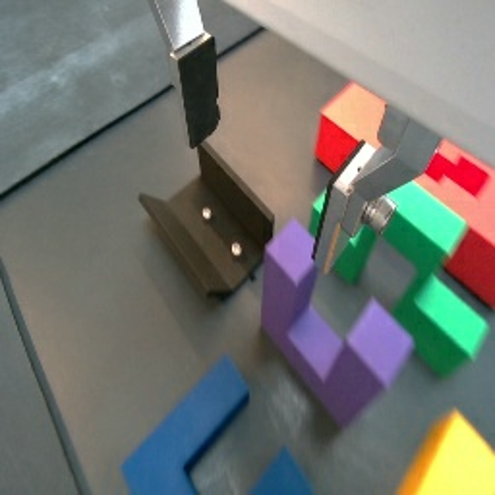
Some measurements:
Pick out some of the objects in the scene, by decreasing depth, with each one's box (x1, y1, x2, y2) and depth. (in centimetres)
1. red block: [315, 83, 385, 172]; 34.3 cm
2. black metal bracket: [139, 143, 275, 296]; 33.7 cm
3. green block: [309, 189, 327, 236]; 30.0 cm
4. green block: [335, 226, 377, 284]; 28.2 cm
5. green block: [394, 275, 489, 375]; 24.1 cm
6. blue block: [122, 358, 249, 495]; 21.8 cm
7. green block: [383, 182, 466, 278]; 21.6 cm
8. yellow block: [396, 410, 495, 495]; 20.9 cm
9. purple block: [261, 220, 317, 335]; 20.4 cm
10. purple block: [323, 300, 414, 425]; 18.1 cm

